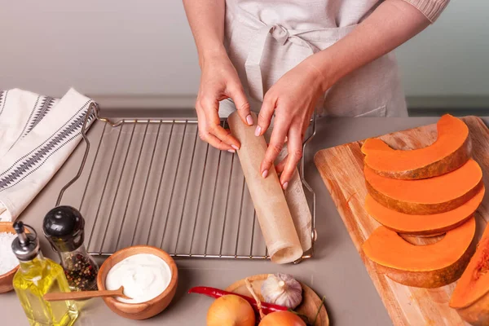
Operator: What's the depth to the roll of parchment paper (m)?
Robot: 1.33 metres.
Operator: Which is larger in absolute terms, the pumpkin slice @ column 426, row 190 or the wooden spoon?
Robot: The pumpkin slice.
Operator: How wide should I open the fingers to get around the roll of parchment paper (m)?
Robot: 0.04 metres.
